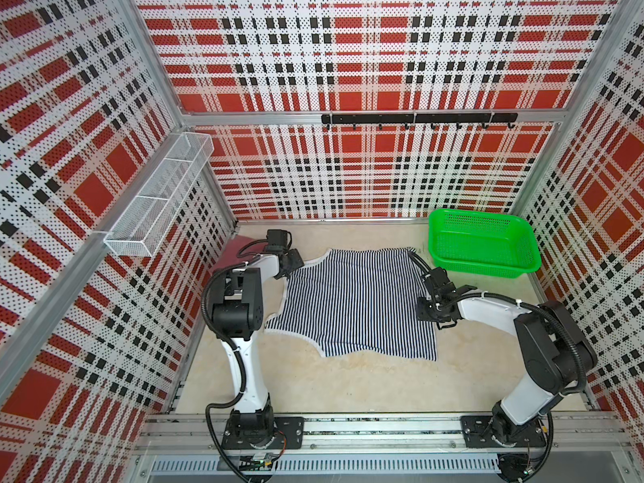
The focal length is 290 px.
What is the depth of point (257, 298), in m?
0.593
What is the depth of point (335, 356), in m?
0.872
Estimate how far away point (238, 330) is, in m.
0.574
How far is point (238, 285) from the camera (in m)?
0.616
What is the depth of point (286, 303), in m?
0.992
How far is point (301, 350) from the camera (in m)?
0.890
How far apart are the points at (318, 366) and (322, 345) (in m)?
0.060
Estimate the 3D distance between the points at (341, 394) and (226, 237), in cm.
81.2
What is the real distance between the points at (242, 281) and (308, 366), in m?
0.382
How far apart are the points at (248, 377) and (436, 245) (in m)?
0.805
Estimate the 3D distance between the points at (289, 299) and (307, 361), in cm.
22.5
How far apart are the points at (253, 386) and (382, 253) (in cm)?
64.4
